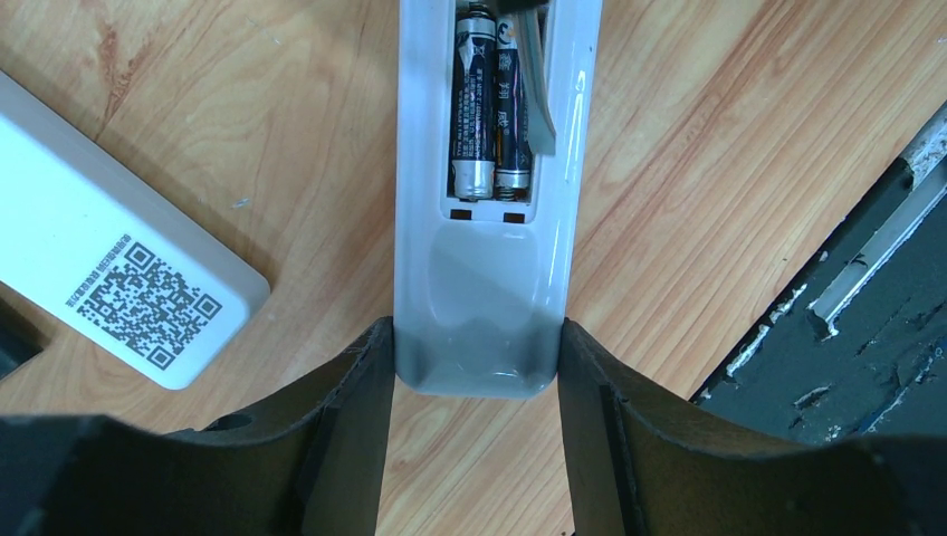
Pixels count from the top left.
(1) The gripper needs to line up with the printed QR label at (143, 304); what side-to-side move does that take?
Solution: 8.5 cm to the left
